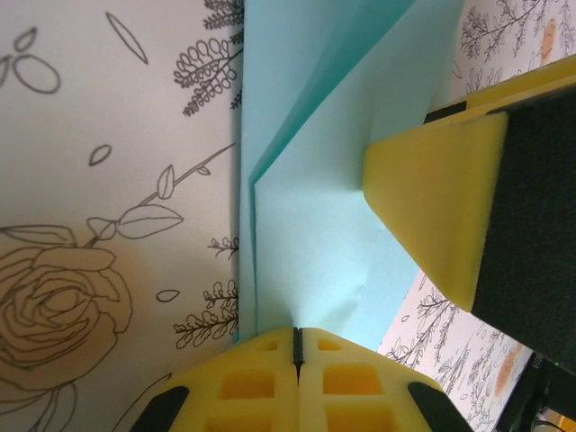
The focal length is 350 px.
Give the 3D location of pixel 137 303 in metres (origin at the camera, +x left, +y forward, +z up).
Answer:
(0.029, 0.067, -0.017)

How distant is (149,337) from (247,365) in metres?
0.020

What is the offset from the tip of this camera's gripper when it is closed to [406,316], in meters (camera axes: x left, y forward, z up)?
(-0.046, 0.051, -0.007)

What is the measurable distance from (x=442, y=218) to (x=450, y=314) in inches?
5.23

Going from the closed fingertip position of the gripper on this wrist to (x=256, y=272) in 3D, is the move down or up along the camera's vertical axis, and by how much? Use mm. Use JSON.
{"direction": "up", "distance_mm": 21}

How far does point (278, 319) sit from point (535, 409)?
386mm

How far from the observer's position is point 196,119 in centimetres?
6.7

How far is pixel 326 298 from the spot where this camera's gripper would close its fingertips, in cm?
1.6

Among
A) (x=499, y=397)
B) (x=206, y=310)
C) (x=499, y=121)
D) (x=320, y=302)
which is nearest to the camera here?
(x=499, y=121)

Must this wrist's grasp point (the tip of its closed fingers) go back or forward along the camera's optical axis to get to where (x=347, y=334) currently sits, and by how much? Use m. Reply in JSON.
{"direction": "forward", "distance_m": 0.023}

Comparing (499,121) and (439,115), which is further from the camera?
(439,115)

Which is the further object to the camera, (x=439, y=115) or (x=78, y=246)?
(x=439, y=115)

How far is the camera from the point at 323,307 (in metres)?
0.102

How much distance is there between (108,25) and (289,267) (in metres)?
0.062

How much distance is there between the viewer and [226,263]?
0.258ft

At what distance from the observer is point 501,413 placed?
315 millimetres

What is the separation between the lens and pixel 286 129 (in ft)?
0.261

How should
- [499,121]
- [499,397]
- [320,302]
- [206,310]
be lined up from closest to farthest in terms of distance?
[499,121]
[206,310]
[320,302]
[499,397]

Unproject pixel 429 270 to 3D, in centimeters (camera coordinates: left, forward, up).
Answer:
(-2.8, 7.1, -1.1)

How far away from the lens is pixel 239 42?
70 mm

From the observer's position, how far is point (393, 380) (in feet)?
0.212

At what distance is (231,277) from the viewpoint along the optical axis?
8.1 centimetres

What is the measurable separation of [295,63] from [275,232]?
0.127 feet

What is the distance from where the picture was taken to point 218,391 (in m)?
0.064

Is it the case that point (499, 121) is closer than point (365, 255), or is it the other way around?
point (499, 121)

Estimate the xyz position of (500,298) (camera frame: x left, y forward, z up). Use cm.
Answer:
(-3.7, 6.1, -1.4)

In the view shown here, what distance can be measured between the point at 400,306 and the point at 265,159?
89 millimetres
